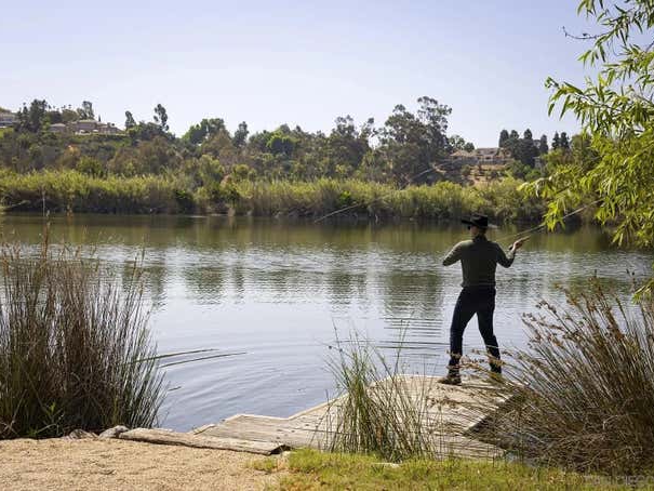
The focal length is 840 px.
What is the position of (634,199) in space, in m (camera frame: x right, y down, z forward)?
(2.81, -0.42, 7.69)

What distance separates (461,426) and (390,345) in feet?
26.6

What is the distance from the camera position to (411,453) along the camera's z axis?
718cm

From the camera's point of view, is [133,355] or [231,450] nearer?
[231,450]

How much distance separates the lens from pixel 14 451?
6.98m

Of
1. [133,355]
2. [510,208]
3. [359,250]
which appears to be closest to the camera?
[133,355]

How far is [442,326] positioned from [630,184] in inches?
401

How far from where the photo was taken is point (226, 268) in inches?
1127

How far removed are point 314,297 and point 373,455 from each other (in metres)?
15.1

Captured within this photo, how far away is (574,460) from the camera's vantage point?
6620 millimetres

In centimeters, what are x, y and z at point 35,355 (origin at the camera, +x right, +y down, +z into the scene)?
(-282, 106, 810)

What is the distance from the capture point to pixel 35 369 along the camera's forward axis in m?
8.14

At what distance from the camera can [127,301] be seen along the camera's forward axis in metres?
8.81

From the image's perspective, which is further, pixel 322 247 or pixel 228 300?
pixel 322 247

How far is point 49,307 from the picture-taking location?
830 centimetres

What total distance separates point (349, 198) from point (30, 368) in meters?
57.2

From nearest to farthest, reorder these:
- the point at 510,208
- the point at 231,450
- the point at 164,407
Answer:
the point at 231,450 → the point at 164,407 → the point at 510,208

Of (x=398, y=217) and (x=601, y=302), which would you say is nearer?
(x=601, y=302)

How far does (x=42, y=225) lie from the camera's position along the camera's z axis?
47073mm

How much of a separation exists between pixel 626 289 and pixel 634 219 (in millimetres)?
15952

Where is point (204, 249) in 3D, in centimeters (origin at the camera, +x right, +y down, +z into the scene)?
(-520, 16, 3571)

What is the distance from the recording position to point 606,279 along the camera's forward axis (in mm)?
26011

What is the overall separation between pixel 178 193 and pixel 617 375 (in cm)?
6396
